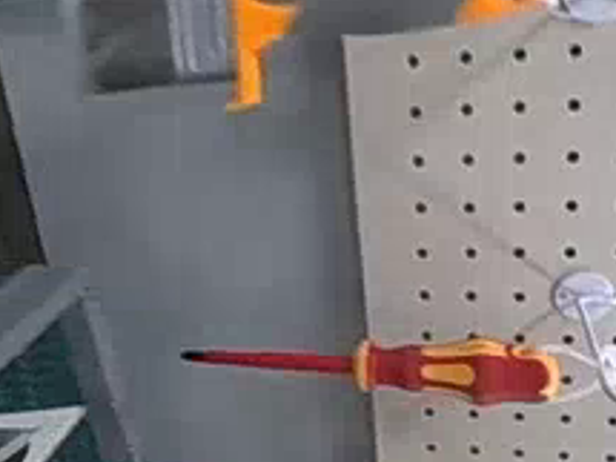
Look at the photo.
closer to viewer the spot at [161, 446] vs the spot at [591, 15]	the spot at [591, 15]
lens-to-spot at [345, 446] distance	0.490 meters
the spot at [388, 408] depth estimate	0.432 meters
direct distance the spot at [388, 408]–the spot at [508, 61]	0.243 meters
